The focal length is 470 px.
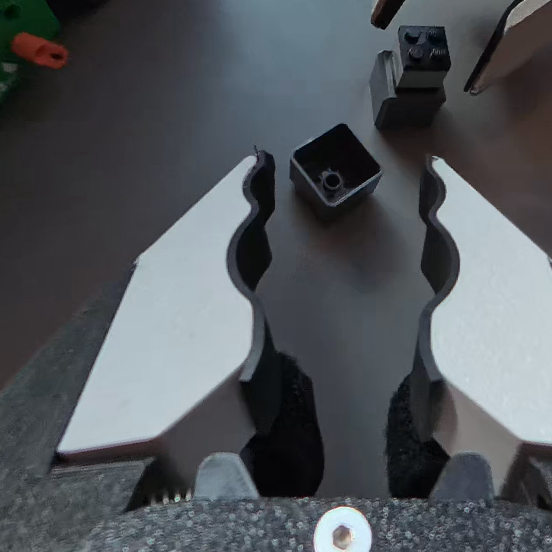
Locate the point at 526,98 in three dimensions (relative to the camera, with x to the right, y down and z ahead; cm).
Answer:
(10.6, -7.5, 17.6)

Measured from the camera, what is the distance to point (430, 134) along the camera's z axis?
0.17 meters

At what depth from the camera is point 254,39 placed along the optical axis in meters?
0.18

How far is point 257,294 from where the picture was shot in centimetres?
16.4

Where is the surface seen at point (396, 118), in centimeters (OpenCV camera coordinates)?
(4.6, -6.0, 16.8)

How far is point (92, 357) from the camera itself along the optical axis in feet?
0.27

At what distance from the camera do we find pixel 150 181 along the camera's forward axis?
17.2cm

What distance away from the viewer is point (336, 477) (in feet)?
0.50

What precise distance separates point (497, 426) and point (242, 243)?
0.197 feet

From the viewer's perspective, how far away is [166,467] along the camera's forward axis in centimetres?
6.9

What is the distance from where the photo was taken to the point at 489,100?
17.6 cm

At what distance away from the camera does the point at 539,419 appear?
0.06m

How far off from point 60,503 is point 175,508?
0.053 ft

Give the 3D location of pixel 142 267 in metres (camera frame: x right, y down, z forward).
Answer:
(-0.025, -0.003, 0.098)
